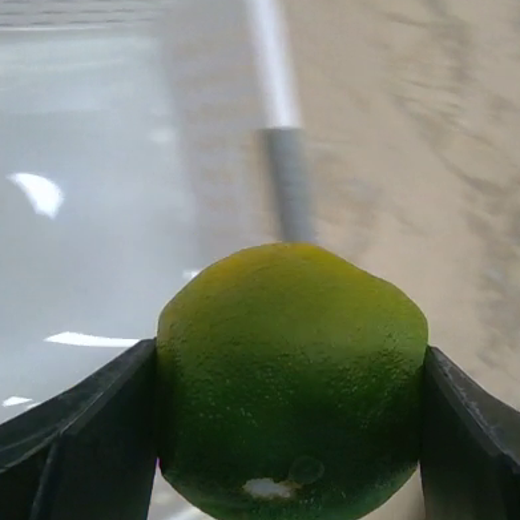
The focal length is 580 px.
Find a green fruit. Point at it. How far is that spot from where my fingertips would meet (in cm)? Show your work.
Where the fingertips would meet: pixel (292, 354), depth ≈ 14.8 cm
Green fruit: pixel (291, 335), depth ≈ 12.0 cm
Forward = object depth − fingertip depth = 12.0 − 14.8 = -2.8 cm
Right of the fingertips ≈ 0.1 cm
Down from the fingertips ≈ -0.9 cm
Total distance = √(forward² + right² + down²) = √((-2.8)² + 0.1² + (-0.9)²) = 2.9 cm
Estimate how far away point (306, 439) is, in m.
0.12
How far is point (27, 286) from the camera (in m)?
0.26
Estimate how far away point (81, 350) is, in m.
0.28
